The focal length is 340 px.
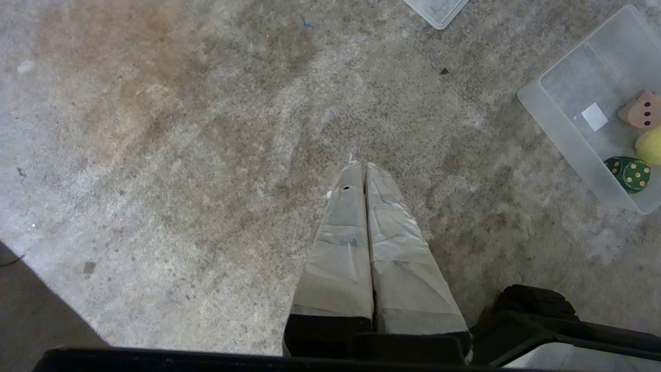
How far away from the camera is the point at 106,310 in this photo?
563 millimetres

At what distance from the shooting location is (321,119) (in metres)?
0.561

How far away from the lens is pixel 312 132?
0.561 m

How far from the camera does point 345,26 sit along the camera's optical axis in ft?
1.825

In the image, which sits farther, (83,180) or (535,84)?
(83,180)

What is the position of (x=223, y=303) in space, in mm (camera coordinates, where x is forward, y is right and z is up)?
(568, -182, -189)

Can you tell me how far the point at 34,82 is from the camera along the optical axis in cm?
54.7

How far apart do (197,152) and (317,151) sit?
201 mm

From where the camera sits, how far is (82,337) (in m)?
0.564

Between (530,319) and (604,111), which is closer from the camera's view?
(530,319)

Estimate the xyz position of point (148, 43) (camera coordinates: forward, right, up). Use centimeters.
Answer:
(54.9, -30.2, 24.7)

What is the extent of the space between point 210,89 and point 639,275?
2.659 feet

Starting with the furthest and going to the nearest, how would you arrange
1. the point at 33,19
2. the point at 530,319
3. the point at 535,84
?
the point at 33,19 > the point at 535,84 > the point at 530,319

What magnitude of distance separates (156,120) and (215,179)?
0.139m

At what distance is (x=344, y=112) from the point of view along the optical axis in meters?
0.561

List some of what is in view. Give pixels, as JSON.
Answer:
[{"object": "clear box", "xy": [573, 88]}]

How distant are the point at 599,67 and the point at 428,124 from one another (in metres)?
0.312

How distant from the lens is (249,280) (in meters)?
0.567
